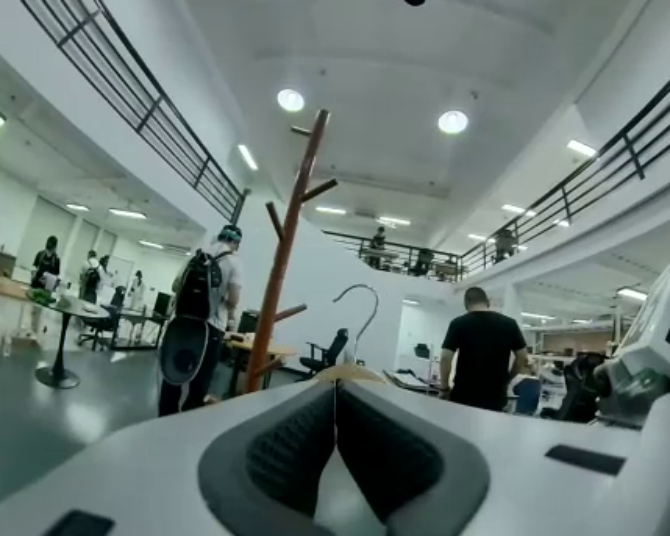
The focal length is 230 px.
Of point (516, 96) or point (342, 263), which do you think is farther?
point (342, 263)

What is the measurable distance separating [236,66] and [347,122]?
243.5cm

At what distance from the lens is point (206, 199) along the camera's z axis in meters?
4.378

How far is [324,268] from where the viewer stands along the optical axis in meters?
5.483

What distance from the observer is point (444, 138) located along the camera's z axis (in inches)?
165.09

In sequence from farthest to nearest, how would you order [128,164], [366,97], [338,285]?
[338,285] → [366,97] → [128,164]

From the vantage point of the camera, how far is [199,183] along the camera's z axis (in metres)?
4.051

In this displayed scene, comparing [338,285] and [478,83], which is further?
[338,285]

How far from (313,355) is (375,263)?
331.6cm

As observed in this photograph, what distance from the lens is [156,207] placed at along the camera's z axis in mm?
3657

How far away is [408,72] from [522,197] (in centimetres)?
408.1

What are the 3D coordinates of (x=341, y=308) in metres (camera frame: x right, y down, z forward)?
(0.139, 0.911, 5.215)

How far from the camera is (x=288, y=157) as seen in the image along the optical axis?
544.2 cm

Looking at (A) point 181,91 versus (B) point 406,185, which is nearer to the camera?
(A) point 181,91

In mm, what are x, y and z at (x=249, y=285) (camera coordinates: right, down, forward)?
(-1967, 394, 5214)

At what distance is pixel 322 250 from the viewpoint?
5.614m

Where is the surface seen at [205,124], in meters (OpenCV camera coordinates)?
(-2.473, -2.737, 3.759)

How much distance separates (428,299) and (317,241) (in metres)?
3.180

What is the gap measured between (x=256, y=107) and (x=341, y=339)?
5.173 m

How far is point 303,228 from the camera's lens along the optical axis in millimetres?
5770

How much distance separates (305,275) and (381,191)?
9.671ft

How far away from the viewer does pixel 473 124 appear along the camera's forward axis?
12.250 ft

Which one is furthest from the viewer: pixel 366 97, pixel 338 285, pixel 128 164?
pixel 338 285
